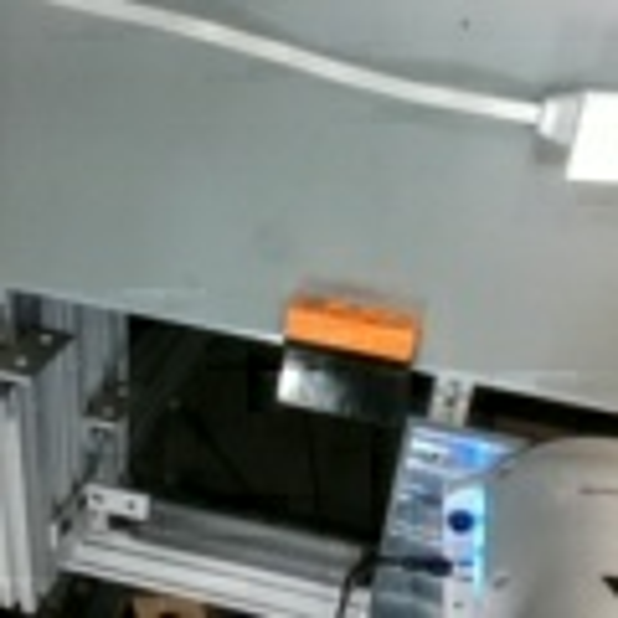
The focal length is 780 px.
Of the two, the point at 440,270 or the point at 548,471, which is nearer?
the point at 440,270

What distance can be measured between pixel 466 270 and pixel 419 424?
7.67 inches

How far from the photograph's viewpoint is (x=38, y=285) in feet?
1.240

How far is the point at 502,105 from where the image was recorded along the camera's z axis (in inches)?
11.33

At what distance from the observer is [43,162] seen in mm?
345

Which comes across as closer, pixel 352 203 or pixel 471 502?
pixel 352 203

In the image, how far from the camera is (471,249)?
1.078 ft

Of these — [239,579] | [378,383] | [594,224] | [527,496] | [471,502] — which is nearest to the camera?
[594,224]

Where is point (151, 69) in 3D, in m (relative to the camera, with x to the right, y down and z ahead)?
(-0.073, -0.106, 0.316)

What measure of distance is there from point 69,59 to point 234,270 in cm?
10.8

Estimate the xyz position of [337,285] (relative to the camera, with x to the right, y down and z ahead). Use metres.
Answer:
(0.001, -0.022, 0.349)

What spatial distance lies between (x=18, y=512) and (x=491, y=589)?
0.292 m

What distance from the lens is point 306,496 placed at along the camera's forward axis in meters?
1.276

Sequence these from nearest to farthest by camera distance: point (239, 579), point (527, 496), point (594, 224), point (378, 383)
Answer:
point (594, 224)
point (378, 383)
point (527, 496)
point (239, 579)

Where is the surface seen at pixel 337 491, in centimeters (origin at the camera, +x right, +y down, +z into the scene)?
(0.5, 25.3, 124.6)

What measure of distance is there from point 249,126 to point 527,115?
11.1 cm

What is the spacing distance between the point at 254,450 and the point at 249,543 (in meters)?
0.642

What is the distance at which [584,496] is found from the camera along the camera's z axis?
1.458 ft

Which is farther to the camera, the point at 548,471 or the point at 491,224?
the point at 548,471

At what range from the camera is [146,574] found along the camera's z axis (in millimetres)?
623

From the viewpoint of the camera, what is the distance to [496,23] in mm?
284

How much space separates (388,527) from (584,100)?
1.133 feet

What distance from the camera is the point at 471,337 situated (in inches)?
13.73
